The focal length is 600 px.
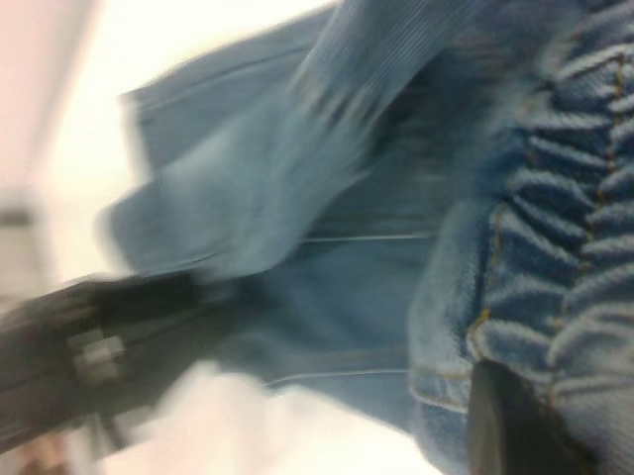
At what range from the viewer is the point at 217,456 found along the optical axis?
1.733ft

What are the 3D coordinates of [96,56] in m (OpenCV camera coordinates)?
(-0.208, -0.180, 0.589)

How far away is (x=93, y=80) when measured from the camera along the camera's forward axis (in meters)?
0.605

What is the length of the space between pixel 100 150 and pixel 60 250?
0.267 metres

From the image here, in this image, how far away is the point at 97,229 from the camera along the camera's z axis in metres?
0.668

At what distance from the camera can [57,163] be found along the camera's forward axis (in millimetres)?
774

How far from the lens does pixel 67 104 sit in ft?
2.293

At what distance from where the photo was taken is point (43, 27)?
1.956 ft

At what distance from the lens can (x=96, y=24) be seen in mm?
574

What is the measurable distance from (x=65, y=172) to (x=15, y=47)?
17.3cm

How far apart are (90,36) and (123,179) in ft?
0.490

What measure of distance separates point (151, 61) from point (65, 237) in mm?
399

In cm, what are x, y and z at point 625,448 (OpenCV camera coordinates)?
(4.7, 3.1, 9.1)

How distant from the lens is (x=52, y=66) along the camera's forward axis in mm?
661

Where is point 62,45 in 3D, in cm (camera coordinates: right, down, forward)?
(-25.7, -20.5, 62.9)

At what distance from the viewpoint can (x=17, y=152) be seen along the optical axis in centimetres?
82.6
